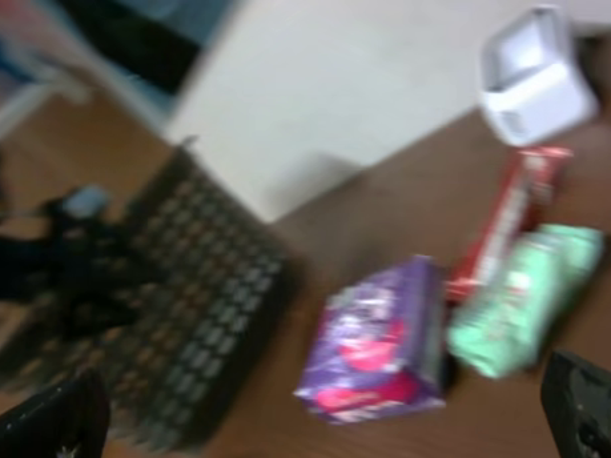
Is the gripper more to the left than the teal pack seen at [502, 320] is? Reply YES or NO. YES
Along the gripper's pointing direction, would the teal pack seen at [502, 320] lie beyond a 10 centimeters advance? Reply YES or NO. YES
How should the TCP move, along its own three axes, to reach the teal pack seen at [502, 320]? right: 12.2 centimeters / down: 9.4 centimeters / forward: 16.3 centimeters
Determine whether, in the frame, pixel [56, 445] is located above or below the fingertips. below
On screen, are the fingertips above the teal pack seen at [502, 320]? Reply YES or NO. NO
